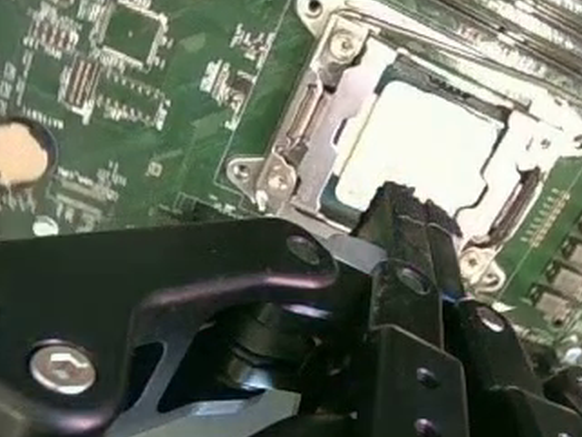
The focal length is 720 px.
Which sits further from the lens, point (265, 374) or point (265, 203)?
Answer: point (265, 203)
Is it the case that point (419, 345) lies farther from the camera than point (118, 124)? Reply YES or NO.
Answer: NO.
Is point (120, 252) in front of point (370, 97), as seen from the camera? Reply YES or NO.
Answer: YES.
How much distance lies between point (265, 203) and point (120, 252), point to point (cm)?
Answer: 14.6
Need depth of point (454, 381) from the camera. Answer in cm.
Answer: 9.1
